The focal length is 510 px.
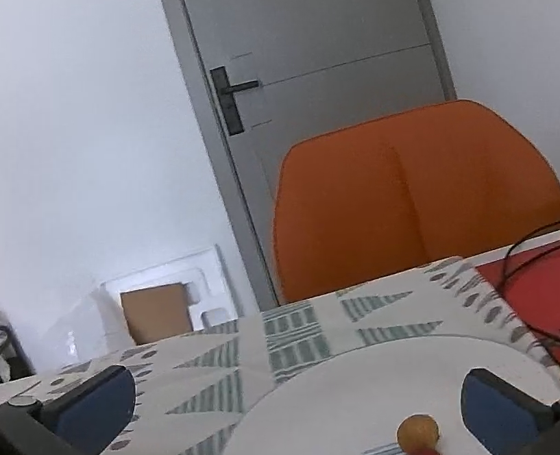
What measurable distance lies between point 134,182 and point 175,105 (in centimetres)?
31.0

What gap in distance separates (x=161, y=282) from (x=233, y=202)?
39.4cm

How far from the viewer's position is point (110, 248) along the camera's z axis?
182.2 cm

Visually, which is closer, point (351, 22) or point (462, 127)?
point (462, 127)

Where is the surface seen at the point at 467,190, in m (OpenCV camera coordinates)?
(0.311, -0.064, 0.810)

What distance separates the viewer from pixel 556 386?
25.4 cm

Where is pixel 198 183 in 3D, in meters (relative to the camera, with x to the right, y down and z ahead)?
(-0.286, -0.153, 1.780)

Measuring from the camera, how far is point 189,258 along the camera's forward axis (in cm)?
182.4

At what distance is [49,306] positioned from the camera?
1865 mm

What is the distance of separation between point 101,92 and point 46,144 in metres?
0.282

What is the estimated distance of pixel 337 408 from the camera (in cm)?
34.3

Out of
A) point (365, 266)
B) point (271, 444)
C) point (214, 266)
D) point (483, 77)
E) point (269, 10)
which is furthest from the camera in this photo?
point (214, 266)

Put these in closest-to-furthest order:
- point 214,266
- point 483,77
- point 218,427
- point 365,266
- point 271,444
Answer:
point 271,444
point 218,427
point 365,266
point 483,77
point 214,266

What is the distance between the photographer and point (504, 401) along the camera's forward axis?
98mm

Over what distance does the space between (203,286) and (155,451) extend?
58.14 inches

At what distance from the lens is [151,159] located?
1758mm

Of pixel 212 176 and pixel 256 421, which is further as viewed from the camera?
pixel 212 176

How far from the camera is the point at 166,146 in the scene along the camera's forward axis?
1750 mm

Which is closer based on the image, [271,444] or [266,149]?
[271,444]

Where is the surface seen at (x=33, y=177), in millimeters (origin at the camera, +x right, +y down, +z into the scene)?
(-920, -192, 1756)

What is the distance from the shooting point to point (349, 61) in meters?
1.701

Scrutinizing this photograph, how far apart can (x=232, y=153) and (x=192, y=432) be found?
1438 mm

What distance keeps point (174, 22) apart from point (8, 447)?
5.819ft
